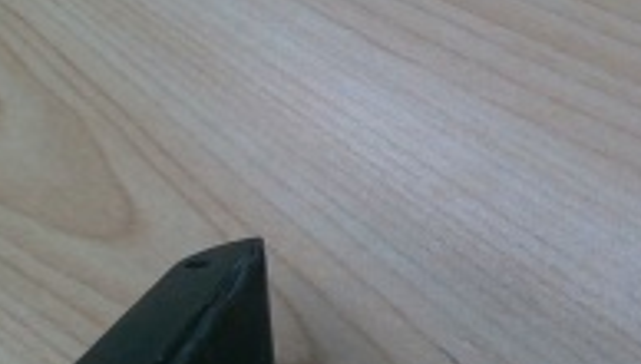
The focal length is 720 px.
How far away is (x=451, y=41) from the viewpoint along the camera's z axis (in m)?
0.14

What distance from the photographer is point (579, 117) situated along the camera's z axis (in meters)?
0.13

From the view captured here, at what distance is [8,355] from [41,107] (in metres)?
0.05

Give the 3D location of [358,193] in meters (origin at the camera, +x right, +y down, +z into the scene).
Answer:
(0.007, 0.002, 0.124)

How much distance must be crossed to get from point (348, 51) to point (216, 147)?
3.2 cm

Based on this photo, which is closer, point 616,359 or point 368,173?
point 616,359

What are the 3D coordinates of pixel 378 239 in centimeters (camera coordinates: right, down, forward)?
(1.0, 1.0, 11.8)

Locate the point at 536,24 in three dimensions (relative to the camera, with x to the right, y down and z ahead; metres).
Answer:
(0.043, -0.031, 0.139)

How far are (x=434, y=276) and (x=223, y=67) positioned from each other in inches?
2.34

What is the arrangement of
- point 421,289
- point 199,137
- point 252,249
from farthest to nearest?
1. point 199,137
2. point 421,289
3. point 252,249

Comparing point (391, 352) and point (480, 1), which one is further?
point (480, 1)

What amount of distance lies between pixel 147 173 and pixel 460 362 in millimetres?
63

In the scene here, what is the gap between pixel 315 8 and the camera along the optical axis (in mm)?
150

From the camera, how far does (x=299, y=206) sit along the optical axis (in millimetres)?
124

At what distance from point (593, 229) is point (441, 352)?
1.30 inches

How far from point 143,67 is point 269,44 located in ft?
0.08

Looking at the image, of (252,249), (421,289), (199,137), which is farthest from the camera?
(199,137)

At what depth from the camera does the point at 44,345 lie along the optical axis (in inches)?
4.57

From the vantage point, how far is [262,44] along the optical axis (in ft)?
0.48

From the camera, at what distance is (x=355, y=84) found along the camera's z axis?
0.14 metres

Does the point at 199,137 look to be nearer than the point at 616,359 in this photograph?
No

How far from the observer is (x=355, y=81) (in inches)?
5.43

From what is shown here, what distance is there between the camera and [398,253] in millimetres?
116
